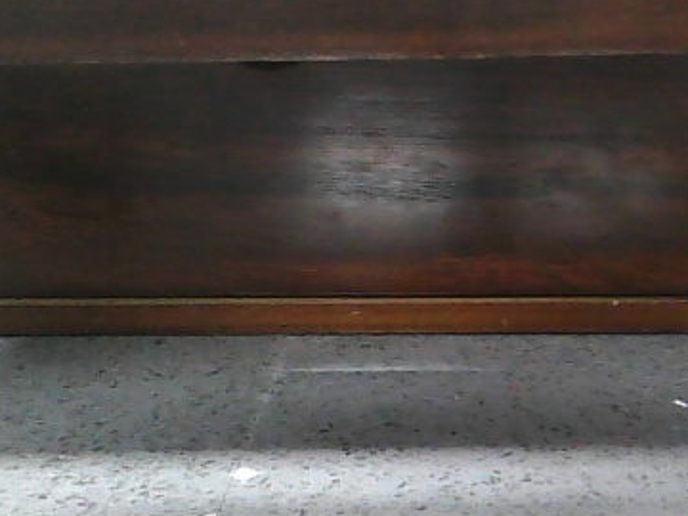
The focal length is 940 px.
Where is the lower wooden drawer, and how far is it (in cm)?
(484, 178), 32.7 cm
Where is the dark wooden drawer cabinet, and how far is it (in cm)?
(48, 150), 32.2 cm
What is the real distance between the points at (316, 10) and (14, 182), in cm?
17.4
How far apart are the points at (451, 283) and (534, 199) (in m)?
0.04
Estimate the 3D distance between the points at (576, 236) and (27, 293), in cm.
19.9
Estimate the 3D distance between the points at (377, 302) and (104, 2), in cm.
15.8
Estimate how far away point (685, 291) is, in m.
0.34
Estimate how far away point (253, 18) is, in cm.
20.5
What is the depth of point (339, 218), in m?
0.33
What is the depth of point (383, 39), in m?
0.21
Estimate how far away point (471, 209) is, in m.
0.33
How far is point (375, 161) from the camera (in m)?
0.32
